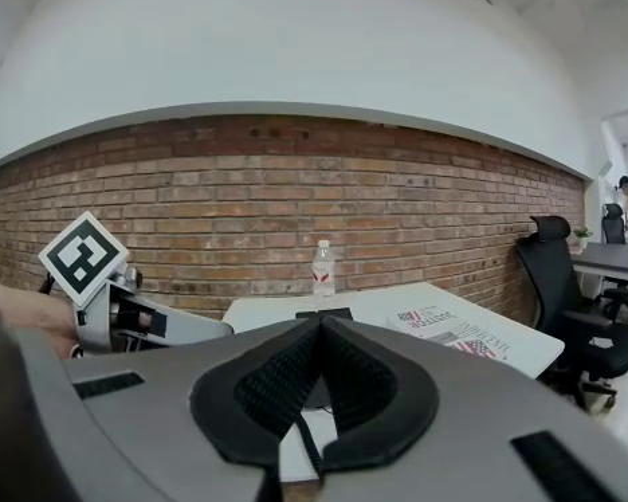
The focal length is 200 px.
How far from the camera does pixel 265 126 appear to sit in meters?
0.67

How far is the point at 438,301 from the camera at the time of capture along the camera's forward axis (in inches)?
25.84

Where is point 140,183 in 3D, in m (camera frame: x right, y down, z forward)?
(-0.703, -0.246, 0.646)

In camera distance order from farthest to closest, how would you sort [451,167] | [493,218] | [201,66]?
[493,218], [451,167], [201,66]

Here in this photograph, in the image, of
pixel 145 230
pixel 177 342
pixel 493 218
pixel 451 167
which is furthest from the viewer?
pixel 493 218

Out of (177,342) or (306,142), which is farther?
(306,142)

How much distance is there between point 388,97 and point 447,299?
2.541 feet

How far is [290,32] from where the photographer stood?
49.7 cm

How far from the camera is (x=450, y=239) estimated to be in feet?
2.80

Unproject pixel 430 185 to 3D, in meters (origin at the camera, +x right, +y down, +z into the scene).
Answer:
(0.523, -0.281, 0.800)

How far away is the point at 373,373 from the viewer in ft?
0.24

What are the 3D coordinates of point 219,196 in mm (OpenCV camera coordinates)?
(-353, -193, 697)

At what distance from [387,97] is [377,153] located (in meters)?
0.23

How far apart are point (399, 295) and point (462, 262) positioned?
44.7cm

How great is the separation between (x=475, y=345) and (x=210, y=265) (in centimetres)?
83.2

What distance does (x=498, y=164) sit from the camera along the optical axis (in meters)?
0.84

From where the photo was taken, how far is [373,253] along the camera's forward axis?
0.81 meters

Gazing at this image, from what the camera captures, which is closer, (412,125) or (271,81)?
(271,81)

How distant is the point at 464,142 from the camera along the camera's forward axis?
2.595ft

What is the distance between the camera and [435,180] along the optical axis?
80.0cm

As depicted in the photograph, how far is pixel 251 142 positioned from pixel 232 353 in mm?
777

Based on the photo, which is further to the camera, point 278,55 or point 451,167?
point 451,167

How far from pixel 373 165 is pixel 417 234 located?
355 millimetres
